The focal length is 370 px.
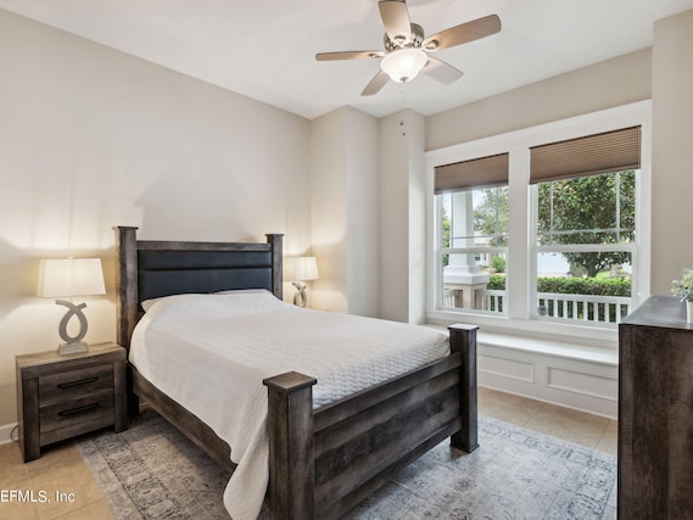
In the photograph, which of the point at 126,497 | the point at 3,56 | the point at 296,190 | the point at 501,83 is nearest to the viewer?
the point at 126,497

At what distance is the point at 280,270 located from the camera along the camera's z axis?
386 cm

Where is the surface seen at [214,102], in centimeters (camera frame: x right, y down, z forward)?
(-130, -155, 354)

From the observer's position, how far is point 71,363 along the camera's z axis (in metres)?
2.31

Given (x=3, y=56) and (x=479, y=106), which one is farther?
(x=479, y=106)

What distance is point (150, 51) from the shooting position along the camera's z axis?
295 centimetres

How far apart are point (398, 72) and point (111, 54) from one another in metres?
2.38

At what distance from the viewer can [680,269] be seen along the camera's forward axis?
8.51 ft

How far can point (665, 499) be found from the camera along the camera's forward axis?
1.21m

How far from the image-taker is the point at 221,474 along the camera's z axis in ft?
6.74

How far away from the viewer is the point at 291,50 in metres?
2.95

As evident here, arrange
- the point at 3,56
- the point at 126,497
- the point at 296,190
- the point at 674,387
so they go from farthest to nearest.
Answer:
the point at 296,190 → the point at 3,56 → the point at 126,497 → the point at 674,387

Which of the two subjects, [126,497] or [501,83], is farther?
[501,83]

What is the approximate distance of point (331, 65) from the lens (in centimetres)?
320

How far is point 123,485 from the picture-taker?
1940 millimetres

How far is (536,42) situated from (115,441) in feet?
13.9

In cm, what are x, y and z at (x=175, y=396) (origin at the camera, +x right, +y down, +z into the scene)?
(-96, 76, 201)

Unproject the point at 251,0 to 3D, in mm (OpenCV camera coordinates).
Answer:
(-622, -1688, 2356)

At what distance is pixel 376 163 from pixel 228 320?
8.91 feet

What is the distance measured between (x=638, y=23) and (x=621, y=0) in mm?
400

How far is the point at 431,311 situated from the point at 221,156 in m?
2.92

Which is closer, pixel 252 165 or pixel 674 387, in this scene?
pixel 674 387

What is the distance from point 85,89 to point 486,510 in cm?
382
